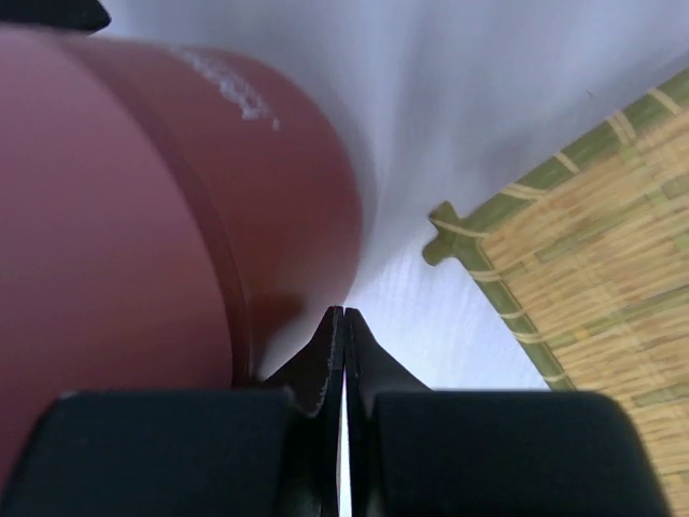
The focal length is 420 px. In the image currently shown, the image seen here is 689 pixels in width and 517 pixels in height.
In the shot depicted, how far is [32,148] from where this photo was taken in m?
0.09

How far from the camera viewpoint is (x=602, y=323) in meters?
0.15

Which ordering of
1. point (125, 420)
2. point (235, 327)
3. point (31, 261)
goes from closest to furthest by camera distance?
1. point (125, 420)
2. point (31, 261)
3. point (235, 327)

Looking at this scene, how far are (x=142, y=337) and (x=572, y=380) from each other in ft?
0.50

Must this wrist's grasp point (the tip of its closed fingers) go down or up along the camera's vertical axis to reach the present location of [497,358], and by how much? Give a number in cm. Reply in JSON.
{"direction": "down", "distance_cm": 2.2}

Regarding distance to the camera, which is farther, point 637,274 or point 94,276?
point 637,274

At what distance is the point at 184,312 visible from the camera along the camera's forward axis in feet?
0.33

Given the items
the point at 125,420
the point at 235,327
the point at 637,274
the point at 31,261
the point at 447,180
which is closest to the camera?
the point at 125,420

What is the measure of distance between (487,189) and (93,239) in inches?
5.14

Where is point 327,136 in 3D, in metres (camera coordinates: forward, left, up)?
(0.174, 0.009, 0.052)

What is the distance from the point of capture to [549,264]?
0.15 meters

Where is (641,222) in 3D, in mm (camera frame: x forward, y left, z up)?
(134, -94, 13)

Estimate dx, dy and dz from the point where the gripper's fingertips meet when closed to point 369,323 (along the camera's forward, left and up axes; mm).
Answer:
(61, -12, -11)

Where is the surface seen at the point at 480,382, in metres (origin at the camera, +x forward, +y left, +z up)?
(0.192, -0.060, -0.055)

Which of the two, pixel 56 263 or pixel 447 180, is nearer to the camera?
pixel 56 263

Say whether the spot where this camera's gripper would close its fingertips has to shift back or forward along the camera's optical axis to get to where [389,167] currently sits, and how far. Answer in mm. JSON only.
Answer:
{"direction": "forward", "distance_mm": 27}

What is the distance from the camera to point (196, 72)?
0.13m

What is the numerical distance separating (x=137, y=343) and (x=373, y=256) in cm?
11.8

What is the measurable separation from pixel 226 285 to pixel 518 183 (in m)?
0.10

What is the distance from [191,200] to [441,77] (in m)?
0.10

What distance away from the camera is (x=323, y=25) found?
16.8 centimetres

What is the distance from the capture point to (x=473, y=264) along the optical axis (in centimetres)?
14.9

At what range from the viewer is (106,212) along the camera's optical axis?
0.304ft

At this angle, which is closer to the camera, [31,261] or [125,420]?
[125,420]

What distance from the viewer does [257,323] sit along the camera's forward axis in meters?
0.12

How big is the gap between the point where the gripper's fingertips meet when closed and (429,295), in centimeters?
5.5

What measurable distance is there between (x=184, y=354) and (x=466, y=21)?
139 millimetres
